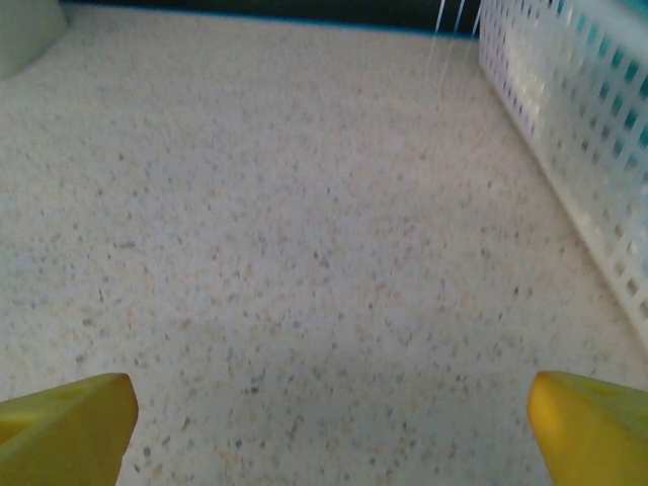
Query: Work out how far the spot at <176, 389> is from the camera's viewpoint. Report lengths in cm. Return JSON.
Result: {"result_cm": 15.8}
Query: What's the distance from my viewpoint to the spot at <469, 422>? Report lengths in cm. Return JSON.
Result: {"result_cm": 15.3}
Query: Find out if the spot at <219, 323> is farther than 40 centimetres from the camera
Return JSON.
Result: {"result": false}
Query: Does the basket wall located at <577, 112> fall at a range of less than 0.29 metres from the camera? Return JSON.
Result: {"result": true}
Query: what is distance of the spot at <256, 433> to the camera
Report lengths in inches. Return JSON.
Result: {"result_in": 5.8}
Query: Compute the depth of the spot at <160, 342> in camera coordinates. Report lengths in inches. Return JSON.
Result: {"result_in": 6.7}
